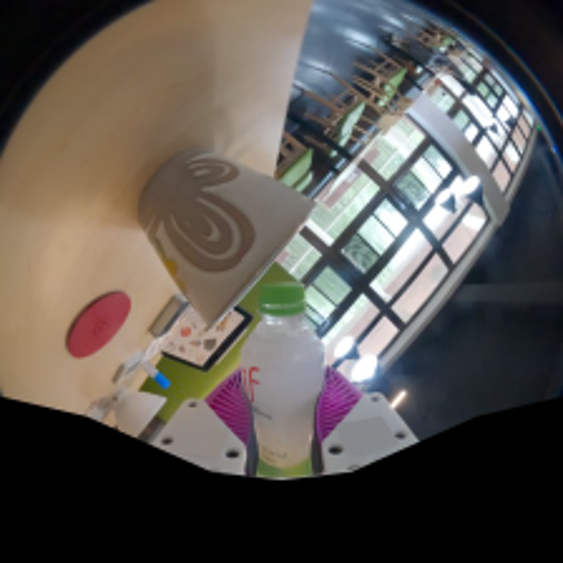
<question>From where this photo was taken, how far away is pixel (370, 340)?</question>
<answer>3.07 m</answer>
<question>Which one is closer up, pixel (403, 212) or pixel (182, 385)?</question>
<answer>pixel (182, 385)</answer>
<question>Camera-to-pixel (378, 174) range?</question>
<answer>2.75 m</answer>
<question>Which sits closer to the camera, pixel (393, 235) or pixel (252, 116), in this frame?</question>
<answer>pixel (252, 116)</answer>
<question>Distance from pixel (378, 174) to pixel (370, 340)?</question>
<answer>2.50 m</answer>
